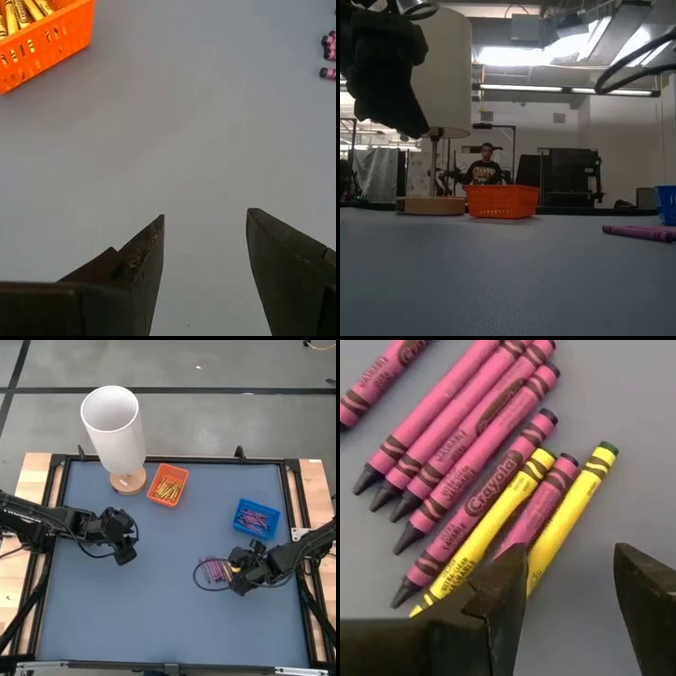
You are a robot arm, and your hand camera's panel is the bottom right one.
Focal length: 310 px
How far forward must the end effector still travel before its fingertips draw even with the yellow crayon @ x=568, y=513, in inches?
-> 0.3 in
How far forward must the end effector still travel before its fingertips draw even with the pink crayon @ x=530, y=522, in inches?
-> 0.2 in
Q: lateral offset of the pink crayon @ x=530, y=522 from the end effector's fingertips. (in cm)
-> left by 1.5 cm
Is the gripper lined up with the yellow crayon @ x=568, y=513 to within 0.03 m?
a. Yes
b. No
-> a
